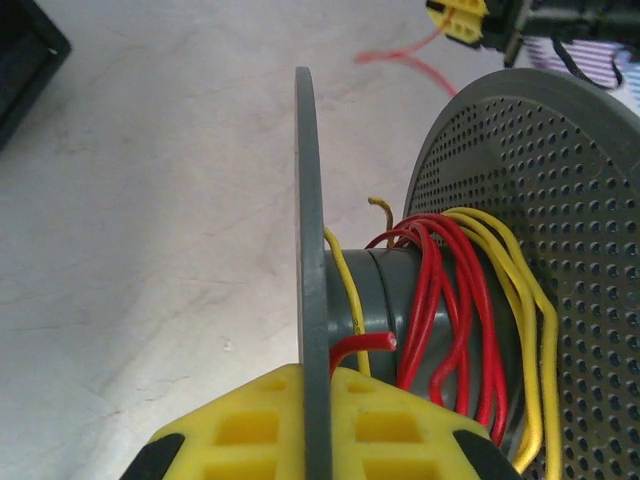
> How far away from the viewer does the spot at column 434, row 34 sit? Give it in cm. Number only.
53.2
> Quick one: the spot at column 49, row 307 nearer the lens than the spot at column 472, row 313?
no
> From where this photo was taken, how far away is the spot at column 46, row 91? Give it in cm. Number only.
30.2
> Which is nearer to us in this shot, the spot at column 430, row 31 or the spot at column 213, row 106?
spot at column 213, row 106
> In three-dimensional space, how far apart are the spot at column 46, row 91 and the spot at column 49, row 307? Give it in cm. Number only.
16.7
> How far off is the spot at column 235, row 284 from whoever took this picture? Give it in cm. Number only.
33.3
